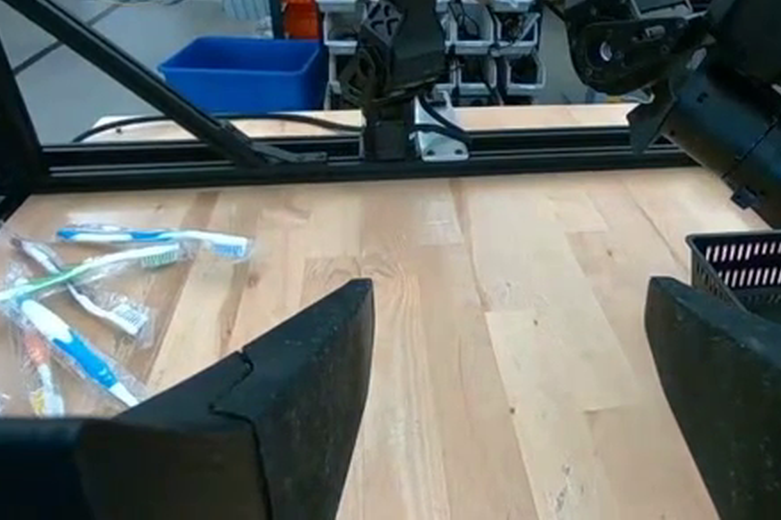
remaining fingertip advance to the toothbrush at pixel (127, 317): 273 millimetres.
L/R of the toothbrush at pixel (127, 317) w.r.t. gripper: Left.
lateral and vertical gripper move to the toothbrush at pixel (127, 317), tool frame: Left by 255 millimetres, down by 176 millimetres.
